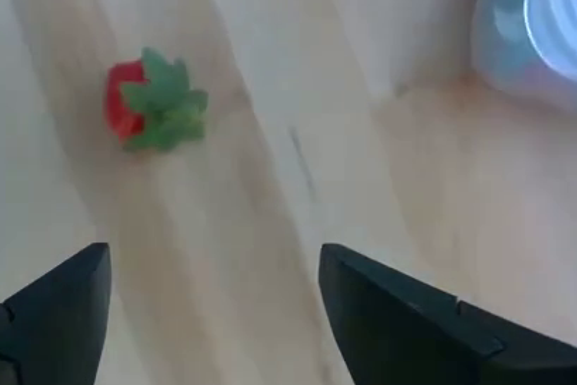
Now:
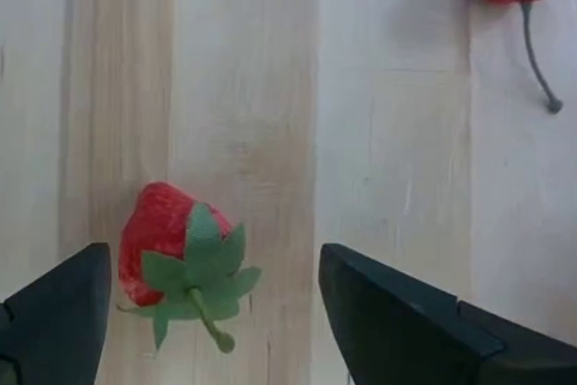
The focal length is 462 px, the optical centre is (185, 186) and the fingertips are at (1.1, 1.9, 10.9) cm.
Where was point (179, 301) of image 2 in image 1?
[157, 125]
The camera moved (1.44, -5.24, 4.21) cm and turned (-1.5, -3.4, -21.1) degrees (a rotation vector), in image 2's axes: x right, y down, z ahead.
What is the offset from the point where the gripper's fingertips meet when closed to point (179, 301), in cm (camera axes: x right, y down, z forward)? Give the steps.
Same point in image 1: (157, 125)
Lens distortion: small
Without the rotation = (157, 125) rotated by (1.5, 3.4, 21.1) degrees = (210, 112)
Disparity in y = 112 - 301 = -189 px
Pixels from centre = 112 - 186 = -74 px
Depth = (focal length · move down - pixels from centre · move ahead) / disparity = (462 · (-5.24) - (-74) · 4.21) / (-189) = (-2420.88 - (-311.54)) / (-189) = -2109.34 / (-189) = 11.2 cm
Right of the camera = (x - centre x) · depth / focal length = (179 - 185) · 11.2 / 462 = -0.1 cm
Down from the camera = (y - centre y) · depth / focal length = (301 - 186) · 11.2 / 462 = 2.8 cm
Offset = (right, down, depth) - fingertips = (-0.1, 2.8, 11.2) - (1.1, 1.9, 10.9) = (-1.2, 0.9, 0.3) cm
If I closed now, would that point be between the fingertips? yes
